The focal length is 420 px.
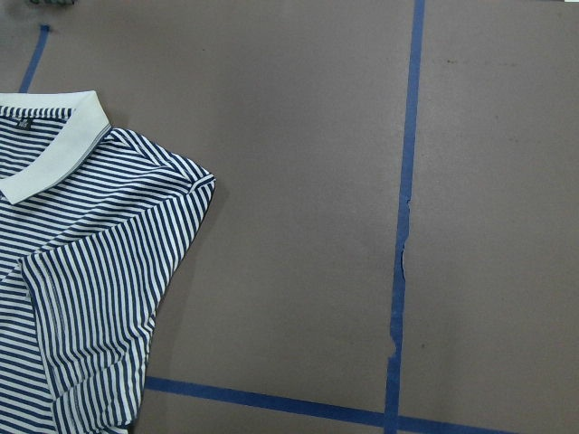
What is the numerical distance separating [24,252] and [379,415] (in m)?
0.337

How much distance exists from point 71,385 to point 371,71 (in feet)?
1.257

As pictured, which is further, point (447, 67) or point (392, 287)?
point (447, 67)

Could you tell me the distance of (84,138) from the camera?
1.316 ft

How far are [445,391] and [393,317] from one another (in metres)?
0.065

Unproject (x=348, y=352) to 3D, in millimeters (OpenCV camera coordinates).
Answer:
(46, 108, 330)

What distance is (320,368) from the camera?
1.077 ft

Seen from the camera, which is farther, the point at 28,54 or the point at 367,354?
the point at 28,54

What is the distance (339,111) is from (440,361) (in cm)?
23.4

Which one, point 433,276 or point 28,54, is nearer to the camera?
point 433,276

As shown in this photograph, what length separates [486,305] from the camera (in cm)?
33.0

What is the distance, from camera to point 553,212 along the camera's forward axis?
13.70 inches

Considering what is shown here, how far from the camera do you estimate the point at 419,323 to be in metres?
0.331

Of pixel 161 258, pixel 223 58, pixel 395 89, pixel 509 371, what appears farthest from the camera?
pixel 223 58

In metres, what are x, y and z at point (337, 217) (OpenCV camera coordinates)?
(0.041, 0.002, 0.365)

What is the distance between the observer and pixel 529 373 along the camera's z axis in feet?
1.025

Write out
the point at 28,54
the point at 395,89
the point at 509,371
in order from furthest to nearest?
the point at 28,54 → the point at 395,89 → the point at 509,371

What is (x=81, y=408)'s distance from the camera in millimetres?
326

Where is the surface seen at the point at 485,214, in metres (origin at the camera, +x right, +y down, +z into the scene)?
(0.164, -0.001, 0.353)

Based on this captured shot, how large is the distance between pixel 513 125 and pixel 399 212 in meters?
0.133

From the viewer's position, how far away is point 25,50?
0.460 metres

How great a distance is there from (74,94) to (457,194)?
0.380m

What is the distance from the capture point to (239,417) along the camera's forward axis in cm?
32.3
